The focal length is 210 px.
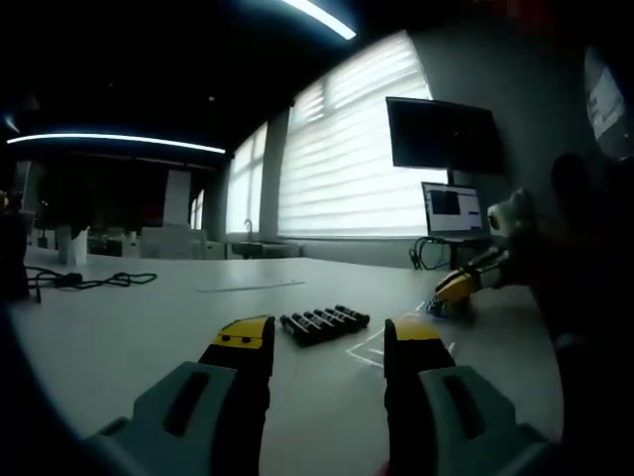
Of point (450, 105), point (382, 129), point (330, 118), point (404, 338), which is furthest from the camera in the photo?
point (330, 118)

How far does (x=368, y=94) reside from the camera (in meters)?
1.558

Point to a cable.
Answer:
(70, 281)

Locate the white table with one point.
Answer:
[118,336]

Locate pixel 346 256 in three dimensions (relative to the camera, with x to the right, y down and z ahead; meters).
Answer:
(0.179, 0.164, 1.712)

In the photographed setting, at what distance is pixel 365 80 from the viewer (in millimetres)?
1574

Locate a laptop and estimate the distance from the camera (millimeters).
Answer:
(452, 212), 904 millimeters

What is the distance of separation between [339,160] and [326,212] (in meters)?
0.497

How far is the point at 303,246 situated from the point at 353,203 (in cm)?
71.3

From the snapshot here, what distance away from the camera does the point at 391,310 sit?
377 millimetres

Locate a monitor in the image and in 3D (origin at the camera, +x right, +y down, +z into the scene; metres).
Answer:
(444, 137), at (0.615, -0.506, 0.865)

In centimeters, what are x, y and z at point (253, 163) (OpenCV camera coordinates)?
(-120.4, -123.6, 327.5)

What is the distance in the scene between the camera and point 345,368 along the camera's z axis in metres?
0.187

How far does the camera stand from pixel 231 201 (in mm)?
3861

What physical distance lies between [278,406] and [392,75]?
2038mm

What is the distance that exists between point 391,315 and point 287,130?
2.708m

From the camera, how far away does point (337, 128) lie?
183.7 centimetres

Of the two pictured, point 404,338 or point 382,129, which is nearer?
point 404,338

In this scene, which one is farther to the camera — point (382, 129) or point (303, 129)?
point (303, 129)

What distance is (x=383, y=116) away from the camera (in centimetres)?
145.5

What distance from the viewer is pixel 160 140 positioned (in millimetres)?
3394
